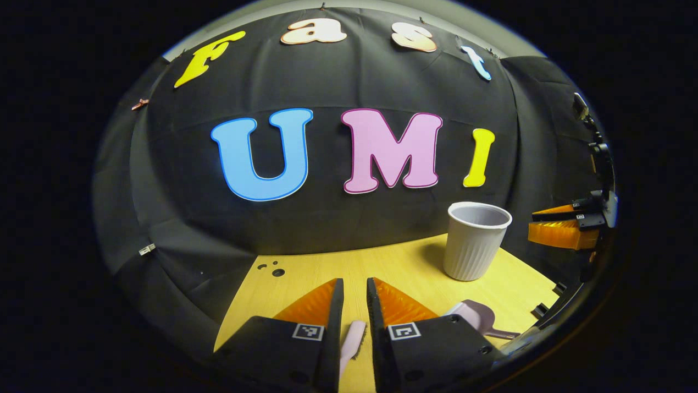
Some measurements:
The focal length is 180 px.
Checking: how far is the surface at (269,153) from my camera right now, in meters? About 0.455 m.
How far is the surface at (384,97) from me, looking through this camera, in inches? 17.5 in, roughly.
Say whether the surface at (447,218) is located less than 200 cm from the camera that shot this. Yes
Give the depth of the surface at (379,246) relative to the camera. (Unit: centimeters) Somewhere near 73.0 cm.
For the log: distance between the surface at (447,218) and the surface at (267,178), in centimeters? Best guess: 71.6 cm.
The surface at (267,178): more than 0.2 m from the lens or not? Yes
